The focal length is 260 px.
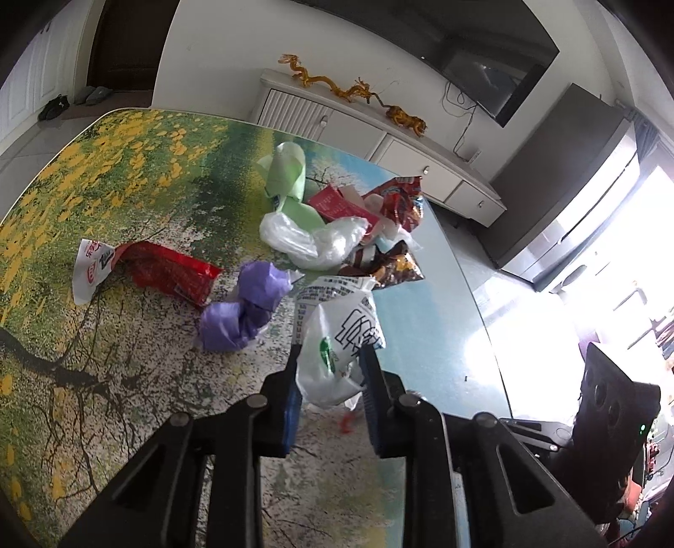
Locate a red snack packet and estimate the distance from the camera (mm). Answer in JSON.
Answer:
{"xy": [169, 270], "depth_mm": 132}

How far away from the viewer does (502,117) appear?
1.171 m

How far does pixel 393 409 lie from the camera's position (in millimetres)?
79

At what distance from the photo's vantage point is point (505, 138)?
1.395m

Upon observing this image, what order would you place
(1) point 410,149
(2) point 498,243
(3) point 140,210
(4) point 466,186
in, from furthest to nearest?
(2) point 498,243 → (4) point 466,186 → (1) point 410,149 → (3) point 140,210

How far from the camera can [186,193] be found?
0.671 feet

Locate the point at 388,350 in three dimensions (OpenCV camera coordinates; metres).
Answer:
(0.045, 0.054, 0.205)

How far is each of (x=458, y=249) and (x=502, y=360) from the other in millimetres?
764

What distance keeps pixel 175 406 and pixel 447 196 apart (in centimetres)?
168.7

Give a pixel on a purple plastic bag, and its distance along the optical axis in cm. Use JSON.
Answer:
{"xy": [249, 312], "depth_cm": 14.3}

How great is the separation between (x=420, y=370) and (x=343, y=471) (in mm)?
110

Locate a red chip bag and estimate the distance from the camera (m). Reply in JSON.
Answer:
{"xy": [400, 202], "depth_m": 0.260}

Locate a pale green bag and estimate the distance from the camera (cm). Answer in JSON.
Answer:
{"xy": [287, 177], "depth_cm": 19.3}

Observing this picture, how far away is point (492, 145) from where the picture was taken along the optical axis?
1.450m

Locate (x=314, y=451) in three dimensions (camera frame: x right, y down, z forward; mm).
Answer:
(-11, 102, 134)

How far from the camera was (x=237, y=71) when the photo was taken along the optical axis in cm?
88.5

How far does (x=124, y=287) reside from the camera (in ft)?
0.440

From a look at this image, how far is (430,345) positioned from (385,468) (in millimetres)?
125

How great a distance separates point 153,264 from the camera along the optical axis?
132 mm

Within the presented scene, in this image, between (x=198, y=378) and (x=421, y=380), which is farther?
(x=421, y=380)

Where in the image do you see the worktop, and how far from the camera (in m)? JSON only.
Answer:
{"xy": [139, 380], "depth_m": 0.111}

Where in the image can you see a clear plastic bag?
(312, 240)
